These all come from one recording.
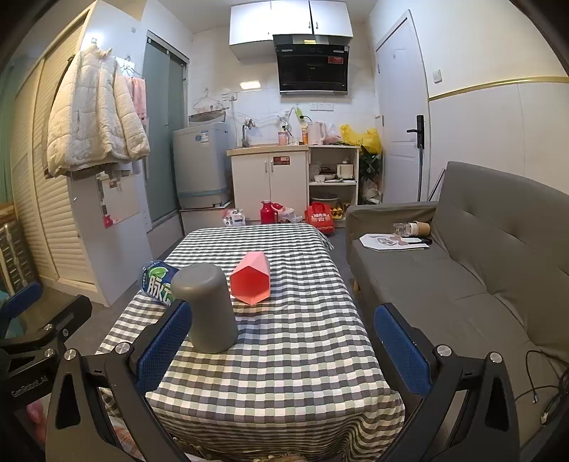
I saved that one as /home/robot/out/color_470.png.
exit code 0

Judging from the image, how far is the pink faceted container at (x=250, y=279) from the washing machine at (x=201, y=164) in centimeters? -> 182.9
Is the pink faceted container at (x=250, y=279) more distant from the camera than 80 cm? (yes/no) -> no
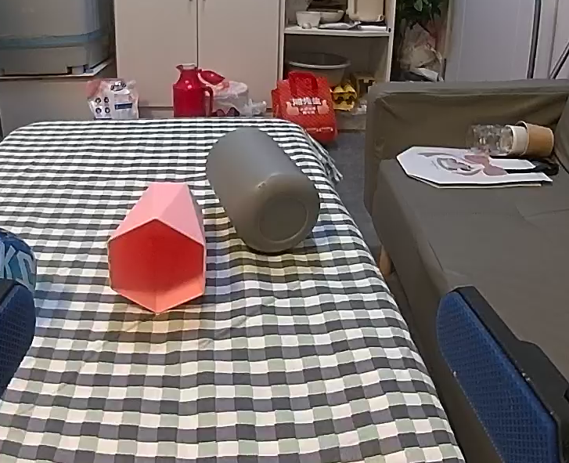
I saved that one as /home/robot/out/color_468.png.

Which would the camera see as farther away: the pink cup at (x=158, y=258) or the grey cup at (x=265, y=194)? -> grey cup
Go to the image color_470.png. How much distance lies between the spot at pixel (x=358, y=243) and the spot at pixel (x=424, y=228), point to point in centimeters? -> 40.1
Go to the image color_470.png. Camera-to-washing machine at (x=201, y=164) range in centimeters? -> 183.5
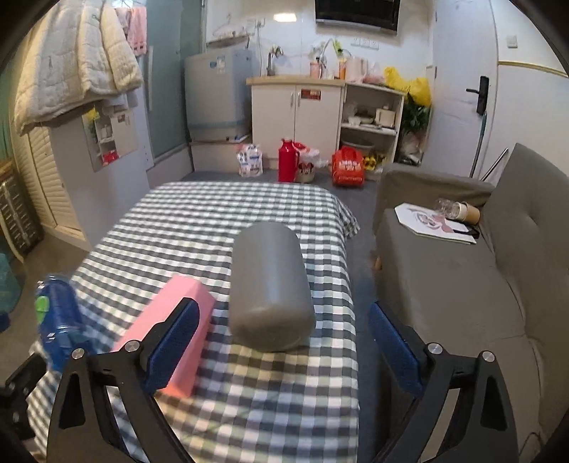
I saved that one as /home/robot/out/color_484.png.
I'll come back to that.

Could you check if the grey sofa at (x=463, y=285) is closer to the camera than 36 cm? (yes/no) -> no
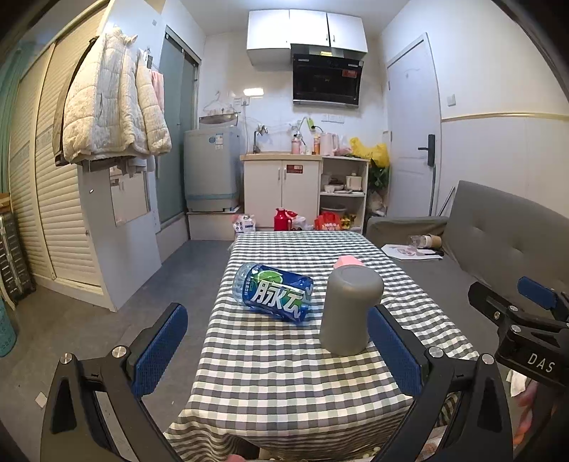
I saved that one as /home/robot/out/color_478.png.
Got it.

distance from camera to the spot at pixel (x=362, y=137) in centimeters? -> 211.4
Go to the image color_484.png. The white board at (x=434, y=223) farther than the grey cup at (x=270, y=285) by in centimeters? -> 52.7
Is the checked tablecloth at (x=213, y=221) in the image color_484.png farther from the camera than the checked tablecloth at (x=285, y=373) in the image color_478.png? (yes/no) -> yes
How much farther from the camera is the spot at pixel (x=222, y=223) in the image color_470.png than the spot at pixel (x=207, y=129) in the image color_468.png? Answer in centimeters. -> 143.9
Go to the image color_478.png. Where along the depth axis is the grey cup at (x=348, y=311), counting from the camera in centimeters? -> 22.2
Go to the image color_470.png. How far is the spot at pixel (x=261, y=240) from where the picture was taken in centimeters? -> 58.0
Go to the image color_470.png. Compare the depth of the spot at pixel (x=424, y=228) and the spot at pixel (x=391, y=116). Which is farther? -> spot at pixel (x=391, y=116)
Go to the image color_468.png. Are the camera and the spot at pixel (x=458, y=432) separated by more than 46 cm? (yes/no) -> yes
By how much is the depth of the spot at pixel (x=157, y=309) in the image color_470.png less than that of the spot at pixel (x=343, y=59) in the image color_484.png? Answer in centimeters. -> 105.2
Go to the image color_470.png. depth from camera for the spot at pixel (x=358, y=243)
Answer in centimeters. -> 104.1
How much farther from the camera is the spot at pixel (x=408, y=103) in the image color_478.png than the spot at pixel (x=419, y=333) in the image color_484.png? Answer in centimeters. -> 105.9
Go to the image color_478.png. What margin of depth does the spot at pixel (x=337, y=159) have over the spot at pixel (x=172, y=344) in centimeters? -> 192.4
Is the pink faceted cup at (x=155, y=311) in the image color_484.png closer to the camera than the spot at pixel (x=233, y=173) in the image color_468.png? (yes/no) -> yes
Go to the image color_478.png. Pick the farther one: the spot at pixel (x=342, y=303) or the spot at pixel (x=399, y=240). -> spot at pixel (x=399, y=240)
